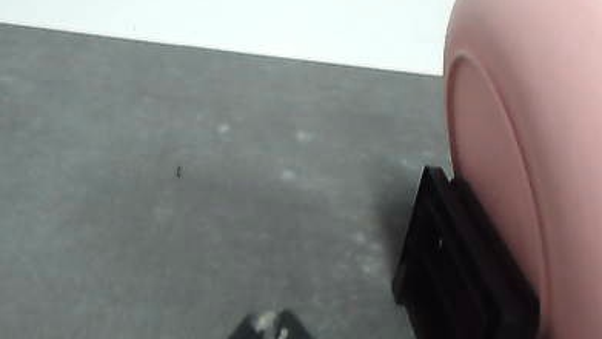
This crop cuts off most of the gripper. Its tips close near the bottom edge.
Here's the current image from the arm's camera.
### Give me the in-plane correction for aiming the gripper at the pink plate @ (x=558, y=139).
3.6 inches right / 0.0 inches up

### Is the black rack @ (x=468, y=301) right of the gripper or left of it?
Right

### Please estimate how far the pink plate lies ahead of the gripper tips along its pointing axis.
~4.2 inches

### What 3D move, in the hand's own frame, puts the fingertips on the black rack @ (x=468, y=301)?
3.2 inches right / 3.2 inches down / 5.7 inches forward

